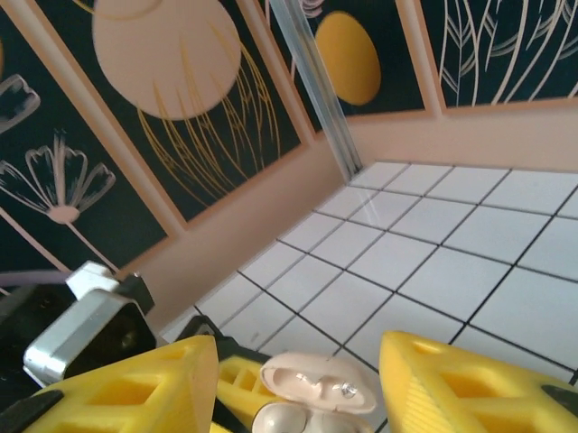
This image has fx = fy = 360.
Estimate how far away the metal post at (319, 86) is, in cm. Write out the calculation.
Real size ≈ 5.7 cm
Endpoints: (306, 92), (330, 82)
Apparent size = √((330 − 306)² + (92 − 82)²) = 26 px
Depth = focal length × real size / apparent size = 360 × 5.7 / 26 = 78.9 cm
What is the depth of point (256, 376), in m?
0.18
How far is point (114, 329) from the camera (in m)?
0.15
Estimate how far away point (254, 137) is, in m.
0.74
